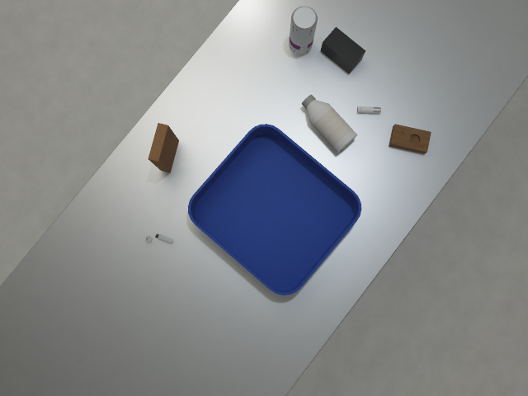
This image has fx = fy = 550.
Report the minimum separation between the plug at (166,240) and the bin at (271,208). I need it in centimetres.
5.9
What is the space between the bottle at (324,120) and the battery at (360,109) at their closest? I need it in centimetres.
4.4
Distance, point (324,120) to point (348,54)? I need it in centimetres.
15.7
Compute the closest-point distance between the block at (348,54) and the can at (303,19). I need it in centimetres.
2.1
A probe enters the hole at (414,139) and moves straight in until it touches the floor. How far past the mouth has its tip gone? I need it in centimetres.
0.8
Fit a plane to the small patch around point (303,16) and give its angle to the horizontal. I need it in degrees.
0
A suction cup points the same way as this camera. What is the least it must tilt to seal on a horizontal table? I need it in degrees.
7
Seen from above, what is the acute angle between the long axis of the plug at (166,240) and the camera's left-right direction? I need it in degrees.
21
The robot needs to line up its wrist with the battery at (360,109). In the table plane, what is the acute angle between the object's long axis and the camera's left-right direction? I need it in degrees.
2
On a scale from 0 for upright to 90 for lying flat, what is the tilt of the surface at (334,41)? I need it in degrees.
90
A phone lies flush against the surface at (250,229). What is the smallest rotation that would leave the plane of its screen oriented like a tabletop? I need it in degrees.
0
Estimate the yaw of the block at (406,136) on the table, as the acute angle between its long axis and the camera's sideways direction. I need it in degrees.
13
